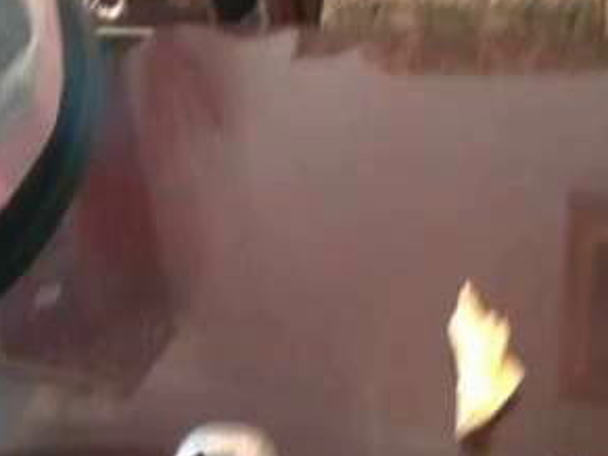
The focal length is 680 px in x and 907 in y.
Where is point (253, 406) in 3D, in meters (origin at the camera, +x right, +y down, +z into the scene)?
(-0.032, 0.086, 0.434)

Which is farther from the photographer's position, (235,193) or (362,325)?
(235,193)

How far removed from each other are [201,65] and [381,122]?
0.984 feet

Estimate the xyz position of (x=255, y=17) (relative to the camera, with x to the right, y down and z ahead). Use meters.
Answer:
(-0.104, -0.347, 1.517)

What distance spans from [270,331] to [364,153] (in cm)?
22.9

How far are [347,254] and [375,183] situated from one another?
96mm

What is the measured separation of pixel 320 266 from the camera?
53.8 cm

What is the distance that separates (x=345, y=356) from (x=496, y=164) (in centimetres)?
24.5

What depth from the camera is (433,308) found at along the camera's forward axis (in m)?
0.48

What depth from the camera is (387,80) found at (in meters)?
0.79

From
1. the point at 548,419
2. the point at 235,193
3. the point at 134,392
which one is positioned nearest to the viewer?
the point at 548,419

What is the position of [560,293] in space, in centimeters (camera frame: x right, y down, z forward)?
(18.2, 3.5, 47.3)

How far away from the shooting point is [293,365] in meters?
0.46

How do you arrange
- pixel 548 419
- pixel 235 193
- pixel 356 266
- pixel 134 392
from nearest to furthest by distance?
pixel 548 419
pixel 134 392
pixel 356 266
pixel 235 193

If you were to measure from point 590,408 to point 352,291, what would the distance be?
0.18 meters

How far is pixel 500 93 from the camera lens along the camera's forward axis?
727 millimetres

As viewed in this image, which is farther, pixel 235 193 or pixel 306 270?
pixel 235 193

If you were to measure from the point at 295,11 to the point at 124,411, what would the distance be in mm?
1088

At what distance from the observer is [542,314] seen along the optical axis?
458mm

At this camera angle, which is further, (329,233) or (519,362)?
(329,233)

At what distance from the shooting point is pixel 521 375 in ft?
1.38

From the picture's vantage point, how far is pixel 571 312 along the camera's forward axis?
0.46 m

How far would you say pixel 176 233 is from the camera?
60.8 cm
